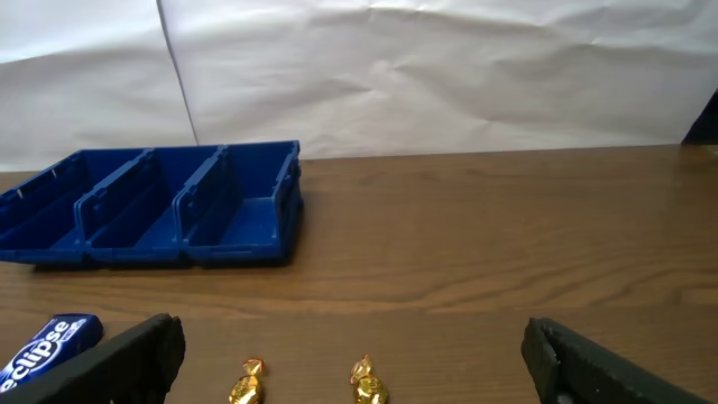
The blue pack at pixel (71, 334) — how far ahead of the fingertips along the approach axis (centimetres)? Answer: about 12.2 cm
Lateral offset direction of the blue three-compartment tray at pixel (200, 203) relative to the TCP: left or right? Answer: left
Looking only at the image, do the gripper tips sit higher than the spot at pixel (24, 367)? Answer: yes
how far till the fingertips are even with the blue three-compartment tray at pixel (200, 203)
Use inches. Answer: about 10.1 in
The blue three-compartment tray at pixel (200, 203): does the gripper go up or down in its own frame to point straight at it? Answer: down
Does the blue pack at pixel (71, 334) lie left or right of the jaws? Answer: left
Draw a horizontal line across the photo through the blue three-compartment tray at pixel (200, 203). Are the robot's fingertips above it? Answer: no
